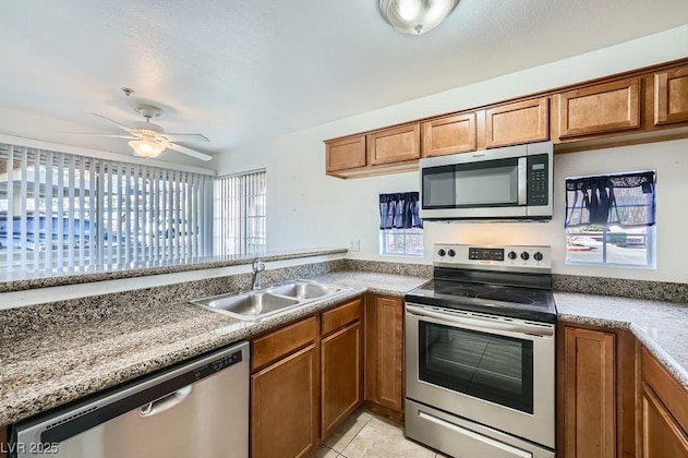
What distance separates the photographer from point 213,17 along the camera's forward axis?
1.68 m

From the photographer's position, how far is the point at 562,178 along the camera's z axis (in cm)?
205

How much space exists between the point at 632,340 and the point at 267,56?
8.91ft

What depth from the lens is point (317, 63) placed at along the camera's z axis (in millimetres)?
2126

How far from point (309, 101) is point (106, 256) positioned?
3.36 metres

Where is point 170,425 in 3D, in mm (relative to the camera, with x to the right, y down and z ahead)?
(-630, 716, 1045)

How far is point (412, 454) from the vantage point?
1.82 meters

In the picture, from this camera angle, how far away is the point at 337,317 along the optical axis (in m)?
1.88

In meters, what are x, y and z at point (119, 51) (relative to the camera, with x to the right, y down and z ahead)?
(-1.57, -1.24, 2.01)

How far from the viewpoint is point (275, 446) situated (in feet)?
4.74

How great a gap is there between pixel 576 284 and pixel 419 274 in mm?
1124

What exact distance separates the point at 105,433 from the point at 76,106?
345cm

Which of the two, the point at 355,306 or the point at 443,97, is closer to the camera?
the point at 355,306

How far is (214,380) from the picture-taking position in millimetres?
1164

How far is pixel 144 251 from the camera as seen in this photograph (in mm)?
4174

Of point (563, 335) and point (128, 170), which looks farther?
point (128, 170)

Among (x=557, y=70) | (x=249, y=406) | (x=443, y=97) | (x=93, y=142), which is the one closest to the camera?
(x=249, y=406)

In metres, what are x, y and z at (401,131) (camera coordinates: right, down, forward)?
(0.47, -0.80, 2.34)

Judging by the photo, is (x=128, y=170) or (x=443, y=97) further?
(x=128, y=170)

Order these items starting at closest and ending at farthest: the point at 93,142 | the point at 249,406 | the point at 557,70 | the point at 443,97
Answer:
the point at 249,406, the point at 557,70, the point at 443,97, the point at 93,142

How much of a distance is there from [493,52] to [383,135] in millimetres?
937

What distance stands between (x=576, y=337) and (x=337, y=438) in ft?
5.25

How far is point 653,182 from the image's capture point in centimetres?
179
